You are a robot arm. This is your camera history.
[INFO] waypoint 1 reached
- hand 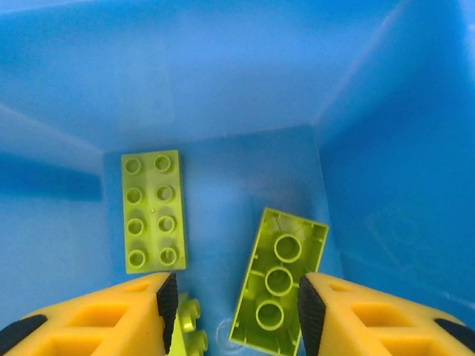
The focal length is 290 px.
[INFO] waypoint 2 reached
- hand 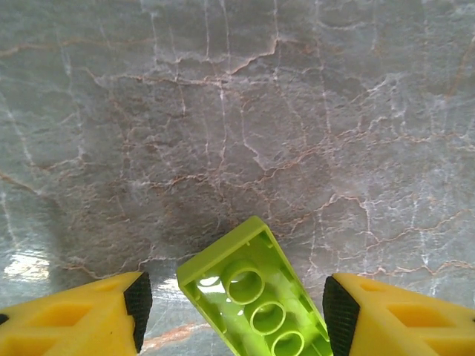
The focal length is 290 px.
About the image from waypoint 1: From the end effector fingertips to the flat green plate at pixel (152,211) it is 0.077 meters.
